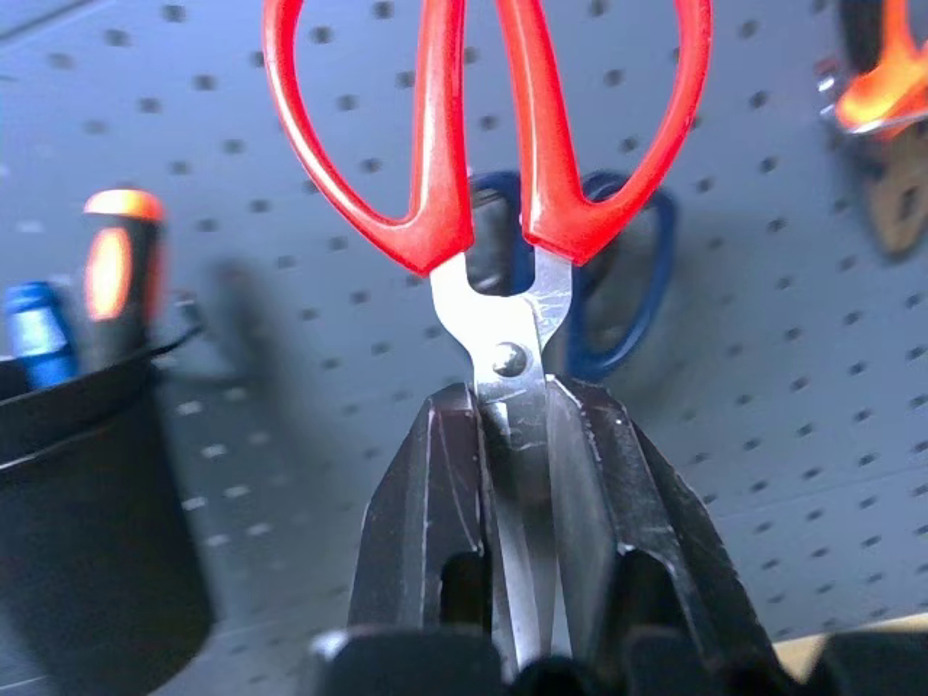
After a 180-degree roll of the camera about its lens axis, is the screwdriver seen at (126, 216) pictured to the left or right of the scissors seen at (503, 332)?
right
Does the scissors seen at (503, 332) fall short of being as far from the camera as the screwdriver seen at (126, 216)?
yes
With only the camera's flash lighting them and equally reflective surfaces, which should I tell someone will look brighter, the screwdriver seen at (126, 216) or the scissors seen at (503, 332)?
the scissors
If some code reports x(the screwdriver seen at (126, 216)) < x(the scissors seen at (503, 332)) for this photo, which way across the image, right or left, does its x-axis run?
right
